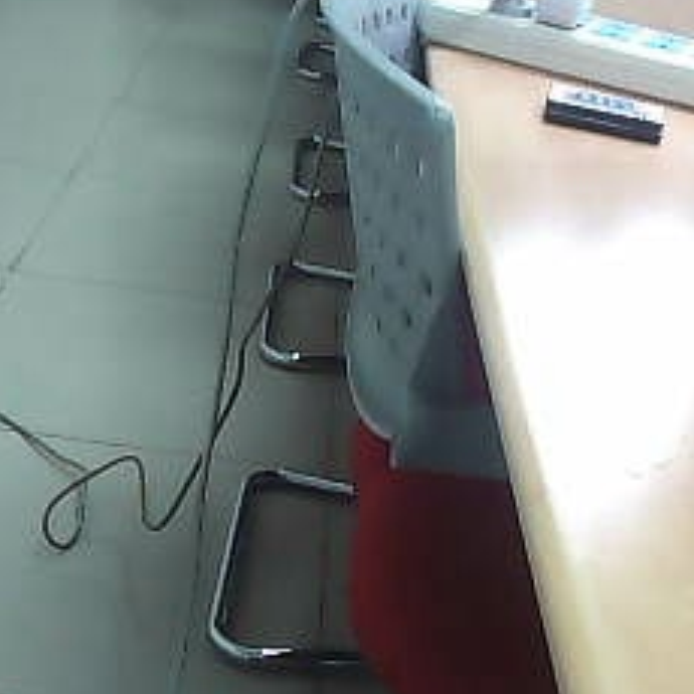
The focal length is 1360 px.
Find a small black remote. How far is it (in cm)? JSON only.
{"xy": [604, 119], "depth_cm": 94.8}
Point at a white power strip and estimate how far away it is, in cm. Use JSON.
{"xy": [598, 37], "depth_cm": 106.4}
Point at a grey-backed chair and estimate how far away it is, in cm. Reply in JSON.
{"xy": [408, 257], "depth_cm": 77.9}
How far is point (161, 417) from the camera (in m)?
2.05
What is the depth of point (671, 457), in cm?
51.2
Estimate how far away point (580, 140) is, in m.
0.92
